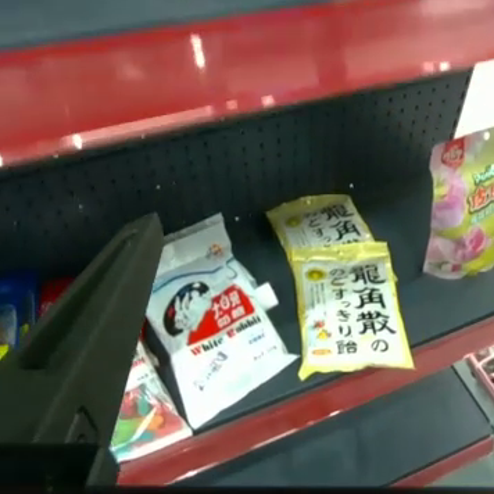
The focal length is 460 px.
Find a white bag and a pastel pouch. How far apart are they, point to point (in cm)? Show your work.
White bag: pixel (211, 328), depth ≈ 51.9 cm
Pastel pouch: pixel (484, 196), depth ≈ 54.6 cm
Gap across the image ≈ 35.8 cm
Depth gap = 54.6 - 51.9 = 2.7 cm
Distance = √(gap across the image² + depth gap²) = √(35.8² + 2.7²) = 35.9 cm
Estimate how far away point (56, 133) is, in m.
0.186
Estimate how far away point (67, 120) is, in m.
0.186
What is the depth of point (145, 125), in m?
0.195
